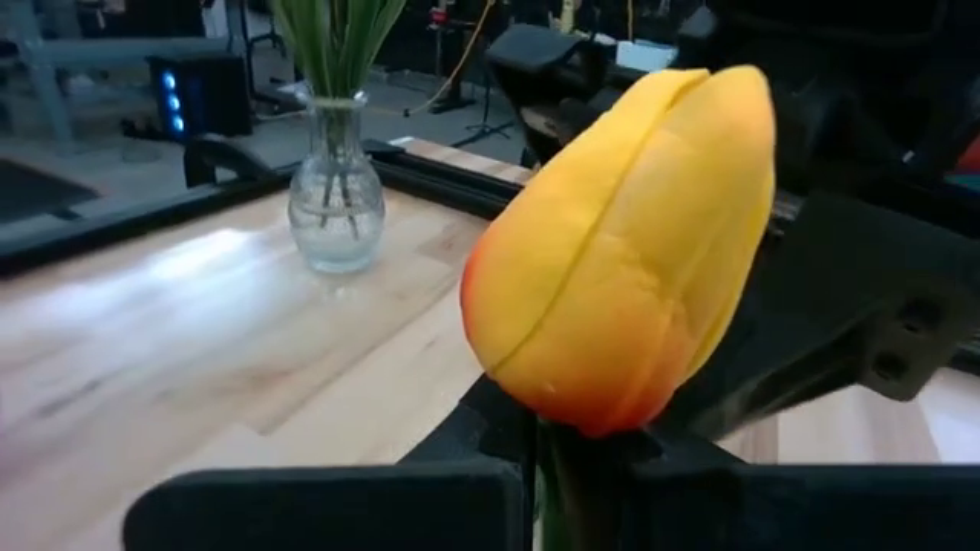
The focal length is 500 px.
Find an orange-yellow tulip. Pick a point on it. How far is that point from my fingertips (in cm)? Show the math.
Where the fingertips would meet: at (541, 366), depth ≈ 11.0 cm
Orange-yellow tulip: at (610, 262), depth ≈ 6.8 cm
Forward = object depth - fingertip depth = 6.8 - 11.0 = -4.2 cm
Right of the fingertips ≈ 0.6 cm
Down from the fingertips ≈ -2.1 cm
Total distance = √(forward² + right² + down²) = √((-4.2)² + 0.6² + (-2.1)²) = 4.7 cm
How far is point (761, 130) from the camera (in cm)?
6.8
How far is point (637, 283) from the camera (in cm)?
6.8
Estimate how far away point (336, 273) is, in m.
0.394
